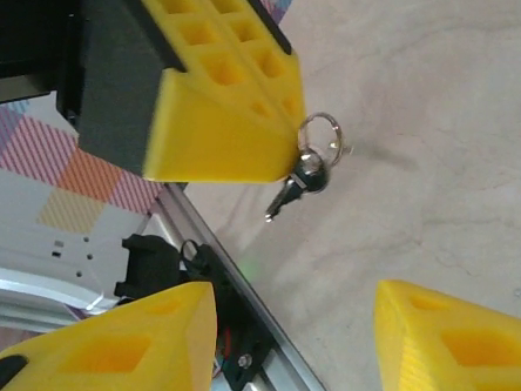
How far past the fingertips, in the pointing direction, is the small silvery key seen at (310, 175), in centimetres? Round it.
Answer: 4
